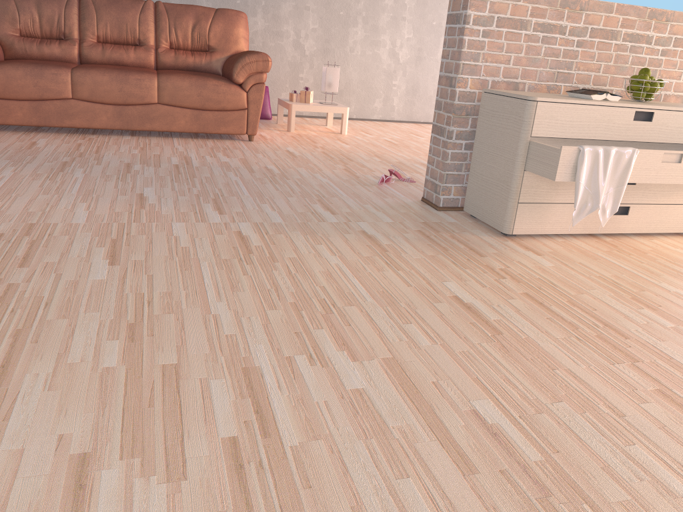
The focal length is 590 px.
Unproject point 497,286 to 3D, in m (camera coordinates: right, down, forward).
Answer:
(0.54, 0.11, 2.06)

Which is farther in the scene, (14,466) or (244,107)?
(244,107)

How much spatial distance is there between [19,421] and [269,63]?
3.63m

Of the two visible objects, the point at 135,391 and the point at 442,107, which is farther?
the point at 442,107

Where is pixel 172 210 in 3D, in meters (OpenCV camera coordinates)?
(-0.74, -0.20, 2.60)

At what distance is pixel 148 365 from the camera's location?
4.53 ft

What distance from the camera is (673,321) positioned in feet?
6.23

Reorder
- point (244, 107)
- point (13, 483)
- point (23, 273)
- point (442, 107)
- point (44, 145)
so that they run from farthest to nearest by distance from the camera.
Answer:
point (244, 107), point (44, 145), point (442, 107), point (23, 273), point (13, 483)

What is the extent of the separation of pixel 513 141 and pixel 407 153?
2142 millimetres

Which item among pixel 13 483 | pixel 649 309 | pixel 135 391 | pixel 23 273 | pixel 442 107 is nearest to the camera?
pixel 13 483

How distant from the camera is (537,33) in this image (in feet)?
9.28

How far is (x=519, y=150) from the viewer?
251 cm

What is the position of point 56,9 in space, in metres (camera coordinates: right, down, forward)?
(-2.16, -1.86, 4.47)

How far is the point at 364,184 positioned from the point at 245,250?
4.59ft

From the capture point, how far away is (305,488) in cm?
104

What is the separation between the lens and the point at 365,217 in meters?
2.76

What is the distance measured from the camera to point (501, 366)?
1.52m

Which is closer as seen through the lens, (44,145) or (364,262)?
(364,262)

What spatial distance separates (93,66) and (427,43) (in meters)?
3.62

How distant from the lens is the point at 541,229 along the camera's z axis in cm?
267

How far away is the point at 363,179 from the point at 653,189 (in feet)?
5.09

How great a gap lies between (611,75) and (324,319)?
7.38 ft

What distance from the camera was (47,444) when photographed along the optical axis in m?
1.09
